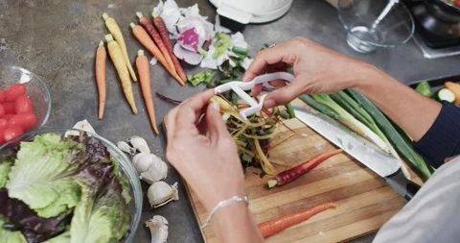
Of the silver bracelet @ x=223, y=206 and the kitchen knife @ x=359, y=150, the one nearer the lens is the silver bracelet.
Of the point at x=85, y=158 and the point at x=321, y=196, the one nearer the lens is the point at x=85, y=158.
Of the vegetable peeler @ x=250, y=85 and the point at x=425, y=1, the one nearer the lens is the vegetable peeler @ x=250, y=85.
